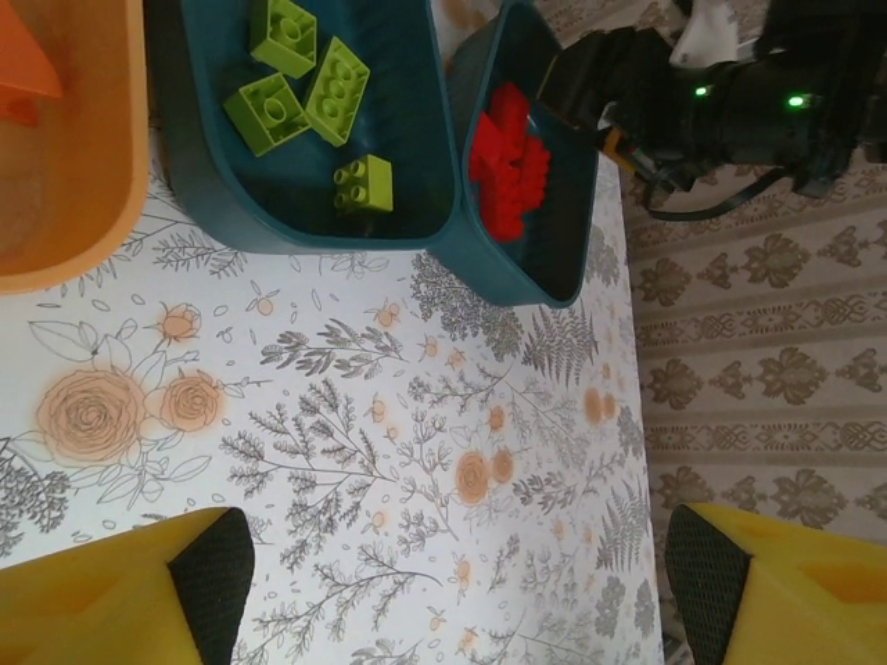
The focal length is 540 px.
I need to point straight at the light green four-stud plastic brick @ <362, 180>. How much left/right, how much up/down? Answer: 0.055 m to the left, 0.013 m up
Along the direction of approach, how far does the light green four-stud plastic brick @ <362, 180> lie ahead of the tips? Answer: 0.264 m
